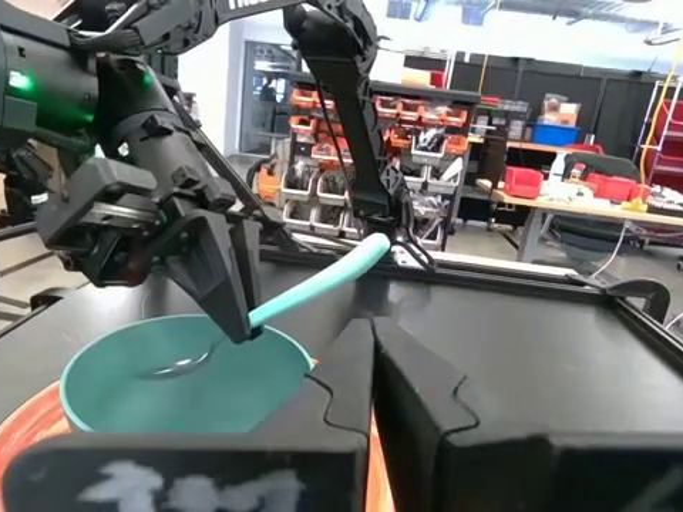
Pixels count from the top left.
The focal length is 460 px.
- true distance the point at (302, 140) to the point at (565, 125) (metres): 2.157
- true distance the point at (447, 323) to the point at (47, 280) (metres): 2.181
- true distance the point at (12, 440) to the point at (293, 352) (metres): 0.179
